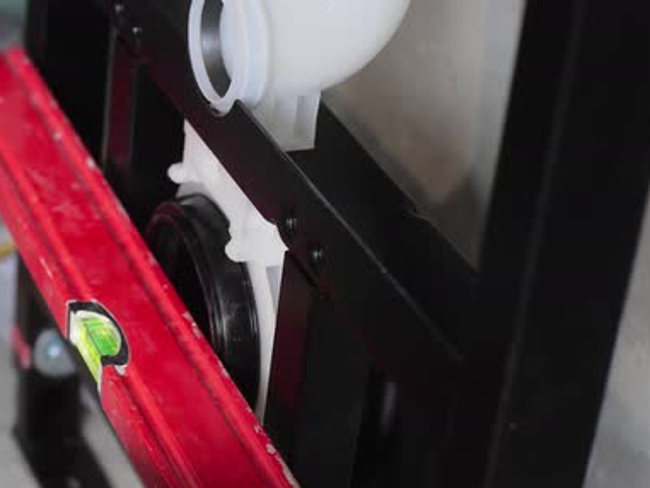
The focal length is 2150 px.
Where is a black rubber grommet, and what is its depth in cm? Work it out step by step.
Pixel: (210, 282)
Endpoints: (173, 200), (255, 401)
Size in the image = √((255 - 173)² + (401 - 200)²) = 217 px
True size ≈ 11.3 cm
Distance = focal length × true size / size in the image = 2150 × 11.3 / 217 = 112.0 cm
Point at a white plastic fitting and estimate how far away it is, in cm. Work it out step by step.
Pixel: (244, 239)
Endpoints: (186, 123), (265, 406)
Size in the image = √((265 - 186)² + (406 - 123)²) = 294 px
True size ≈ 15.0 cm
Distance = focal length × true size / size in the image = 2150 × 15.0 / 294 = 109.7 cm
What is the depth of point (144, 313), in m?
1.094
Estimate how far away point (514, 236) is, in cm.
84.5
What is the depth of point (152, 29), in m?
1.117
